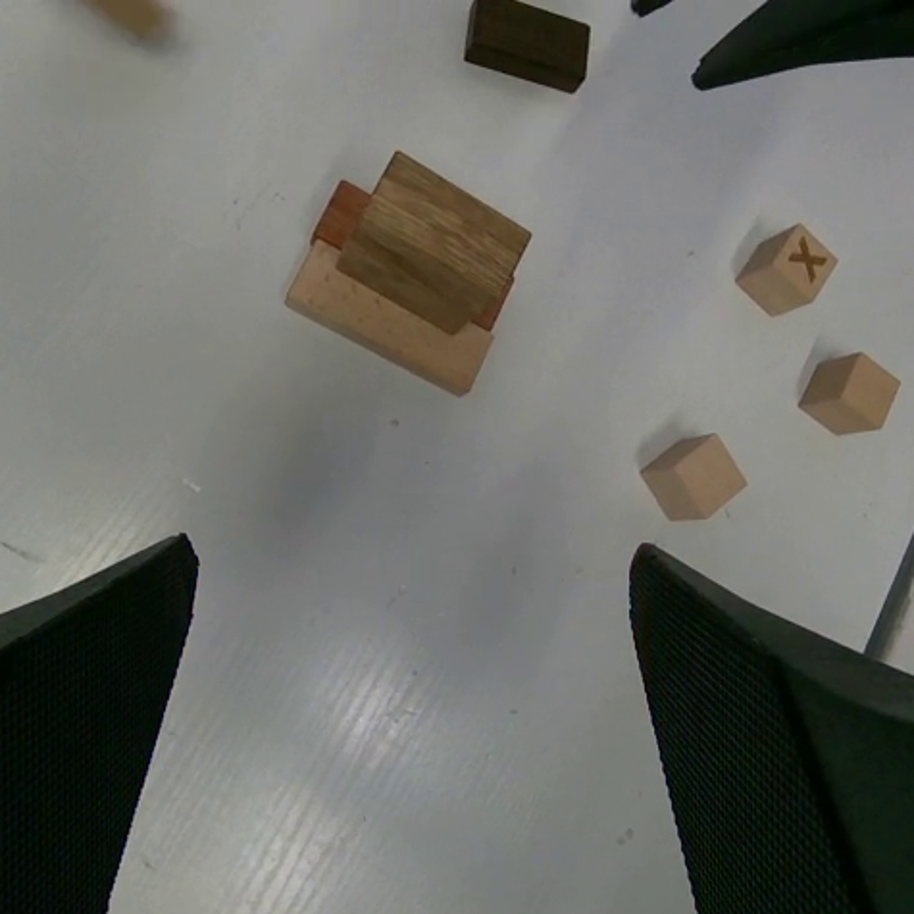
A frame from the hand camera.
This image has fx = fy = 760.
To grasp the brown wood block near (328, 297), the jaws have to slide left.
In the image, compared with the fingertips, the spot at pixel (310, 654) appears lower.
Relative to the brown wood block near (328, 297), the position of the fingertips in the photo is lower.
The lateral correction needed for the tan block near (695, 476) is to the right.
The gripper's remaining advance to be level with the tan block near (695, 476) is 139 mm.
